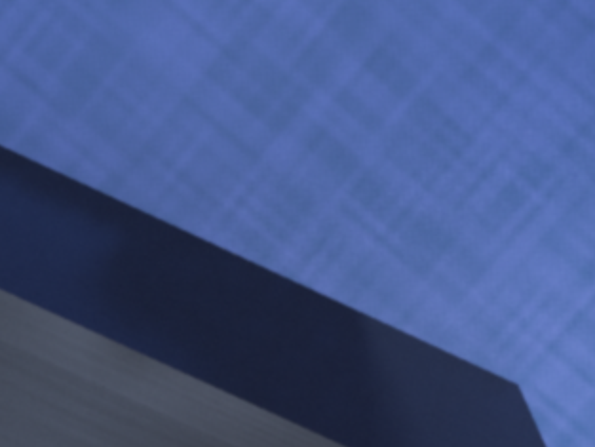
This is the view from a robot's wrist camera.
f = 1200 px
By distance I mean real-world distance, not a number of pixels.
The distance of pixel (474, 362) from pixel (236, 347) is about 0.062 meters.
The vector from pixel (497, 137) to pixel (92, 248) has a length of 0.070 meters.
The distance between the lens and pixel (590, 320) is 0.201 meters.
